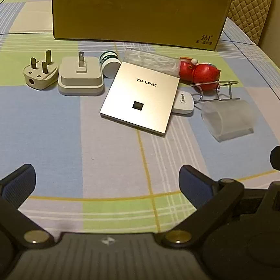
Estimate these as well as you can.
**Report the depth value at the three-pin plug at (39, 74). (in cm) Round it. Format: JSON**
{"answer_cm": 33}

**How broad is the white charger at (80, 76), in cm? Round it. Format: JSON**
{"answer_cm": 6}

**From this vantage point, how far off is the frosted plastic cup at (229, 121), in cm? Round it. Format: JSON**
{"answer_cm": 29}

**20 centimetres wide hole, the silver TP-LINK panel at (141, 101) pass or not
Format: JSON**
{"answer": true}

